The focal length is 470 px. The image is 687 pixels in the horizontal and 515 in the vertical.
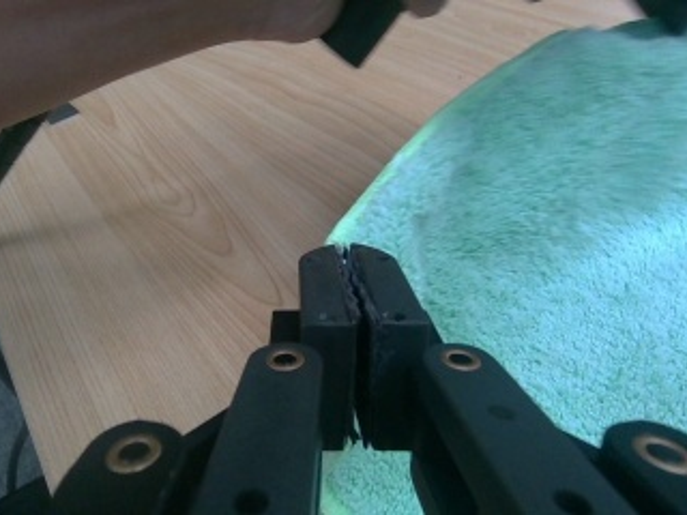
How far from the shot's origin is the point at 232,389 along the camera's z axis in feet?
0.539

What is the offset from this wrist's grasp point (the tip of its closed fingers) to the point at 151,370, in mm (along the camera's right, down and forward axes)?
(-71, 36, 57)

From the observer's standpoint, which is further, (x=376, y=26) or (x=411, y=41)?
(x=411, y=41)

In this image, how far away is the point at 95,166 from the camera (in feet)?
0.864

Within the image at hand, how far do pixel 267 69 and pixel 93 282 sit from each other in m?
0.216

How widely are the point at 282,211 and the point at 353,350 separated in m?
0.161

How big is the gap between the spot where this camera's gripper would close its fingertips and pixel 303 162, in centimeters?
16.2

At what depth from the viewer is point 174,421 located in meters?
0.156

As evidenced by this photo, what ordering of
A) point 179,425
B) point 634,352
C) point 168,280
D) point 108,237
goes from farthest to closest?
point 108,237 > point 168,280 > point 634,352 > point 179,425

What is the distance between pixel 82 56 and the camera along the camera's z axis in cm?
14.7

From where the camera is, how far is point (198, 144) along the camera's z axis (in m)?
0.276

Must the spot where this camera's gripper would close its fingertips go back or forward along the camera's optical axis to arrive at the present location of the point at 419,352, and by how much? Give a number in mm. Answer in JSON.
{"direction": "back", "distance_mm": 35}

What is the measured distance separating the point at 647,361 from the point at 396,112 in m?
0.191

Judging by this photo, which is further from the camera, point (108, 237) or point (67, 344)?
point (108, 237)

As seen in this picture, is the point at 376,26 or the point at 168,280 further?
the point at 168,280

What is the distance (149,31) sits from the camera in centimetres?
15.0

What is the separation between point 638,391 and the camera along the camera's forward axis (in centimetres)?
16.9

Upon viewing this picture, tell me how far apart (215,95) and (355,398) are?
290mm

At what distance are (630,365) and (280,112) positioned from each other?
0.232m

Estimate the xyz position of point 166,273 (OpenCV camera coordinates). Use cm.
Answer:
(-8.0, 0.7, 20.3)

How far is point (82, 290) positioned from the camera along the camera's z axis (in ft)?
0.647

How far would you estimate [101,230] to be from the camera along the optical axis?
22.5 cm

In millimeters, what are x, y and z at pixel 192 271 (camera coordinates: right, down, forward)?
(-68, 6, 205)

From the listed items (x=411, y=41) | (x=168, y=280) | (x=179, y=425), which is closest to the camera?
(x=179, y=425)

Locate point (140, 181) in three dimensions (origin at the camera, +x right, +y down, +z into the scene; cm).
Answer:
(-11.4, -4.3, 25.2)

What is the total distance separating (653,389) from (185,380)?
0.164 m

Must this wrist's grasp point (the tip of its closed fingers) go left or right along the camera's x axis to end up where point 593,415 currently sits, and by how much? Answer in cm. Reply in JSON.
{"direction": "right", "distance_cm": 8.3}
